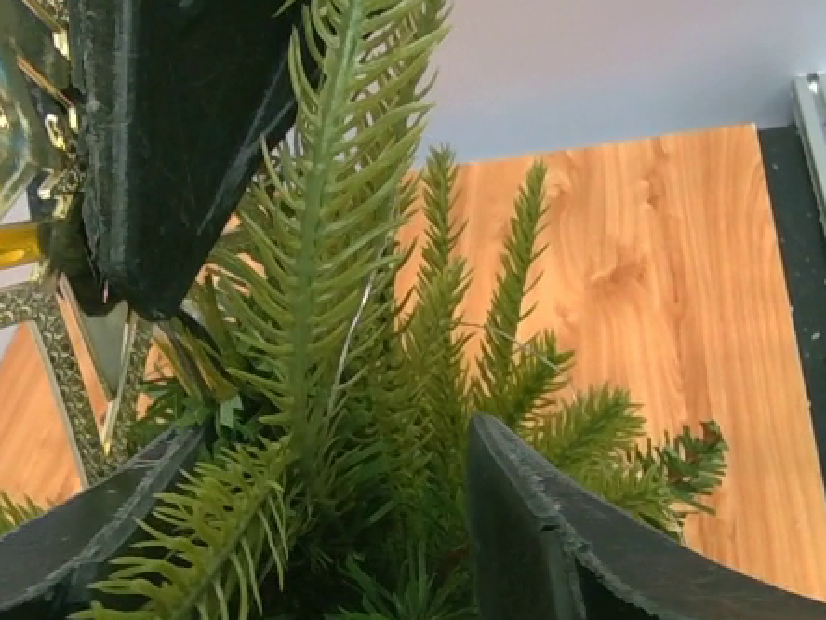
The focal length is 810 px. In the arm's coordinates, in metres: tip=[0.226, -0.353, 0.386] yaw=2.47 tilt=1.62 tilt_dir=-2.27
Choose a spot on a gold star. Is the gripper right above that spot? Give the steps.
Gold star: pixel (12, 120)
Spot straight below the gripper: (339, 431)
Error right in the image ≈ -0.009 m
Error up in the image ≈ -0.008 m (as if seen from straight overhead; perspective puts the point's pixel above the landing spot)
Image right, in the arm's axes = (cos(yaw), sin(yaw)) = (cos(2.47), sin(2.47)) = (-0.783, 0.622)
Image up, in the arm's axes = (-sin(yaw), cos(yaw)) = (-0.622, -0.783)
Move = error right × image right + error up × image up = -0.009 × (-0.783, 0.622) + (-0.008) × (-0.622, -0.783) = (0.012, 0.001) m
Target = tip + move = (0.226, -0.353) + (0.012, 0.001) = (0.238, -0.352) m
Distance to move = √(0.012² + 0.001²) = 0.012 m
Lined up (within 0.02 m)? 0.012 < 0.02, so yes
